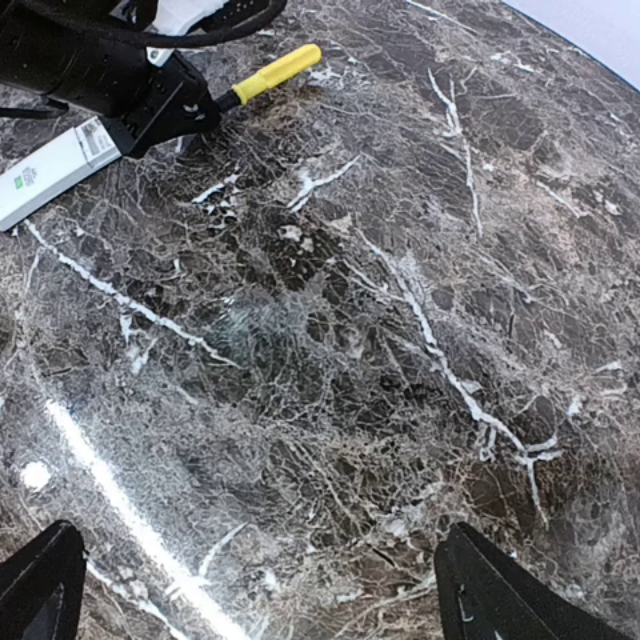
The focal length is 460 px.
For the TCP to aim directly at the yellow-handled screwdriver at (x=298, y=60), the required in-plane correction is 2.8 centimetres right and 13.6 centimetres up.
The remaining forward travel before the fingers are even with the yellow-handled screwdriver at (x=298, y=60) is 32.6 centimetres.
